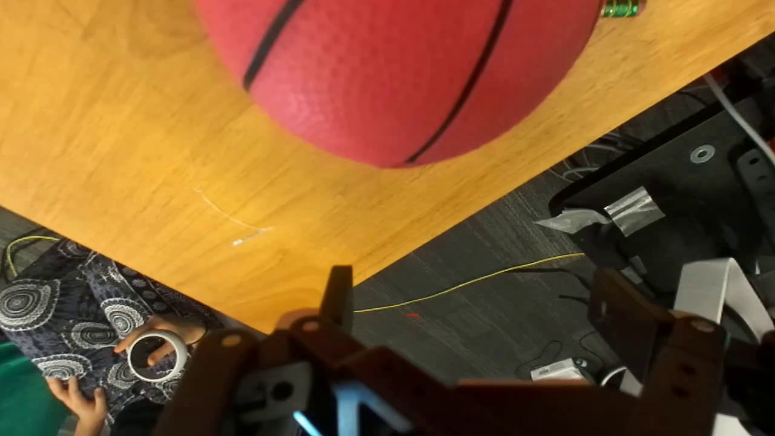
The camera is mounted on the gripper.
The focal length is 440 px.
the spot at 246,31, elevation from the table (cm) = 10.7
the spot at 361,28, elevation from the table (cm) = 11.5
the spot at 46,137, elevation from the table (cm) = 0.0
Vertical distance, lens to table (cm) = 20.8
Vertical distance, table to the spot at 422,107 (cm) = 11.4
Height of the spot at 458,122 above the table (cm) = 11.1
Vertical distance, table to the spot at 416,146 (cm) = 11.1
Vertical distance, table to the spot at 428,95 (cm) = 11.5
